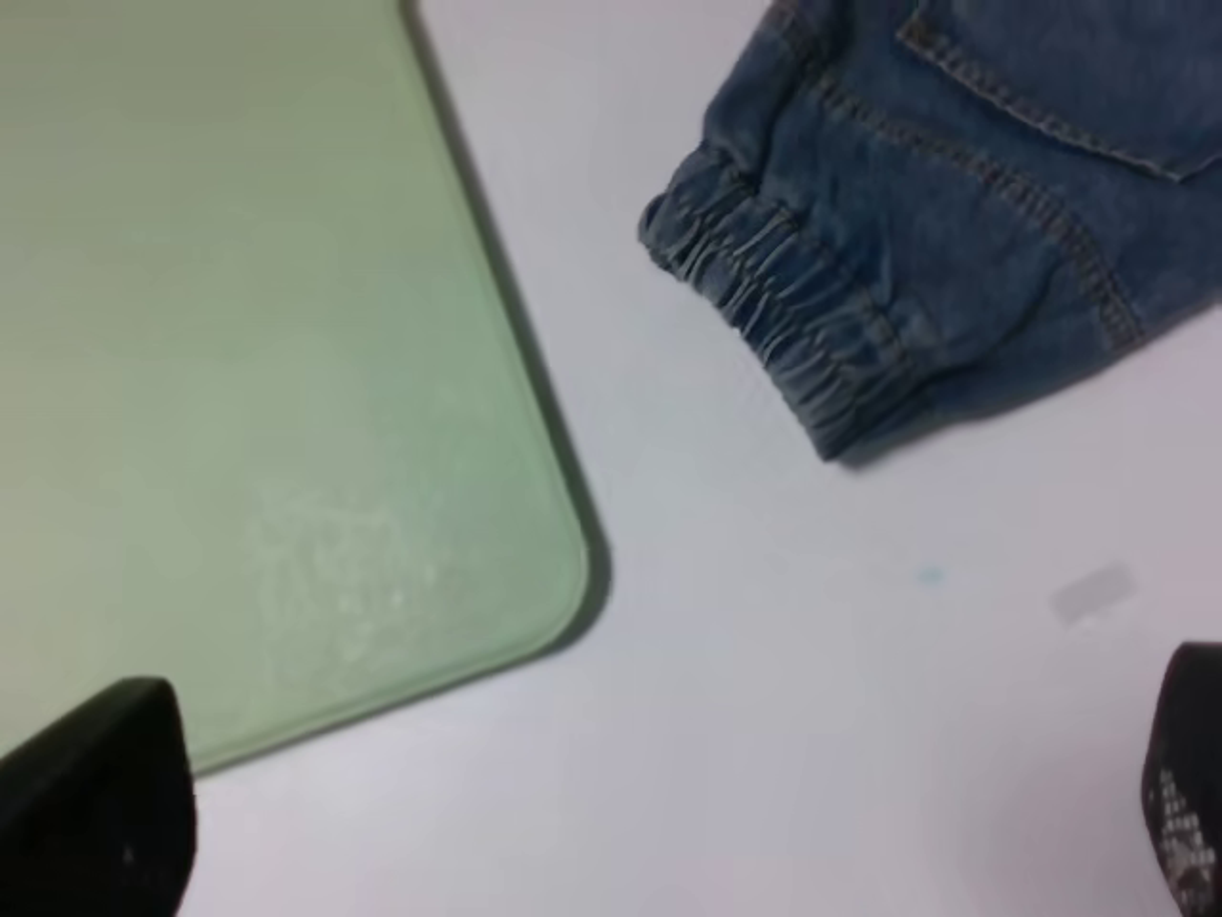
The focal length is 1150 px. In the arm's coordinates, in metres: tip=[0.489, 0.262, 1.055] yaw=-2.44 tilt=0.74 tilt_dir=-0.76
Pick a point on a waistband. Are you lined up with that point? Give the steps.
Waistband: at (802, 308)
Going straight down, the gripper lands at: (713, 828)
Gap right in the picture ≈ 0.036 m
Gap up in the picture ≈ 0.159 m
Picture right, in the arm's axes = (cos(yaw), sin(yaw)) = (cos(-2.44), sin(-2.44)) = (-0.764, -0.645)
Picture up, in the arm's axes = (-sin(yaw), cos(yaw)) = (0.645, -0.764)
Move = gap right * picture right + gap up * picture up = 0.036 * (-0.764, -0.645) + 0.159 * (0.645, -0.764) = (0.075, -0.145) m
New position = tip + move = (0.489, 0.262) + (0.075, -0.145) = (0.564, 0.117) m
Length of the move = sqrt(0.075^2 + (-0.145)^2) = 0.163 m
Lined up (within 0.02 m)? 0.163 >= 0.02, so no
